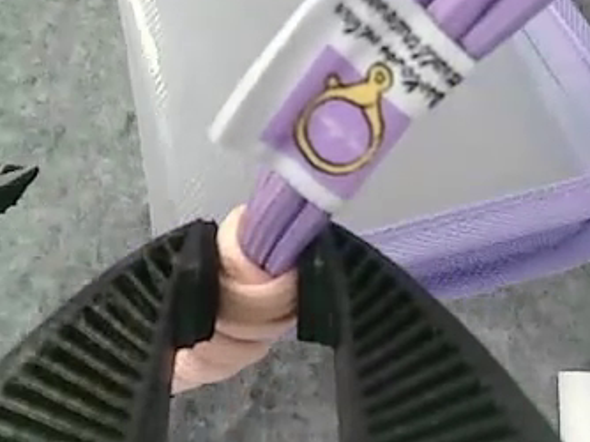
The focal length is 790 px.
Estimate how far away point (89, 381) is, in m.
0.093
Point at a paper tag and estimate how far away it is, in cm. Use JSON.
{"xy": [361, 62], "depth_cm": 9.6}
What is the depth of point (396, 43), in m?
0.095
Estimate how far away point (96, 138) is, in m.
0.290
